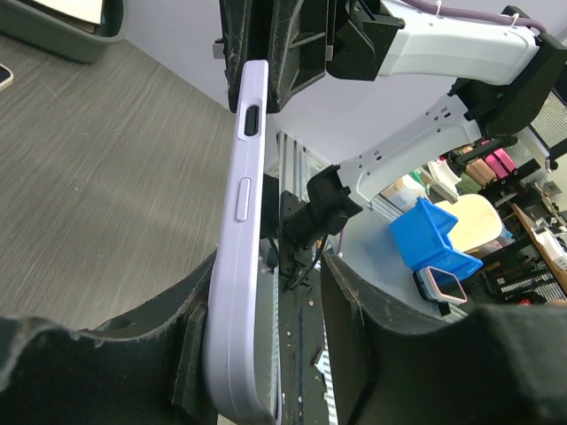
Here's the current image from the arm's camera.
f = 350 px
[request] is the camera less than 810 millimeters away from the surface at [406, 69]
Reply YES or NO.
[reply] YES.
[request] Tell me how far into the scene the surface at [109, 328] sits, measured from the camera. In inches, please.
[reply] About 2.7 inches from the camera.
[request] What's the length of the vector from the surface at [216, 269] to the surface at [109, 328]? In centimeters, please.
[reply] That's roughly 3.1 centimeters.
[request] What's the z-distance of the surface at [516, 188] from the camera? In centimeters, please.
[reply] The depth is 406.7 centimeters.
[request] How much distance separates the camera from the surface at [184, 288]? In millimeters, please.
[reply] Depth: 98 millimeters.
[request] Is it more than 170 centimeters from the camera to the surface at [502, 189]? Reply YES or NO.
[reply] YES.
